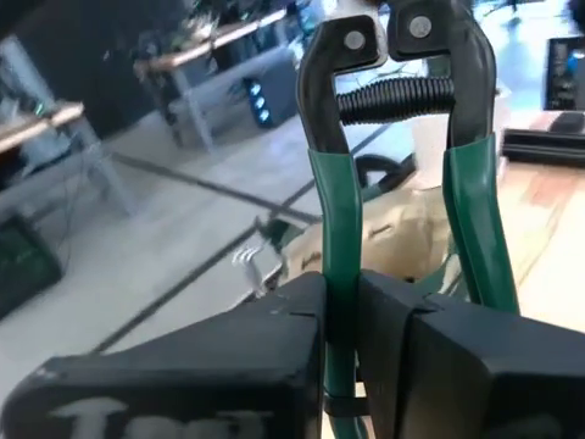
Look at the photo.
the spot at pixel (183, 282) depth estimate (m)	2.11
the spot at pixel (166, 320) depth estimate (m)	1.89
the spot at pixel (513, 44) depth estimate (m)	3.36
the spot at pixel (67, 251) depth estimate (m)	2.80
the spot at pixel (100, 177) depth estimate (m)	3.21
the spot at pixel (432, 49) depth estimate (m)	0.10
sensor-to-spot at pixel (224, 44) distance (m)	3.50
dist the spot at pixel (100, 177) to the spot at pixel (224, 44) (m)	1.57
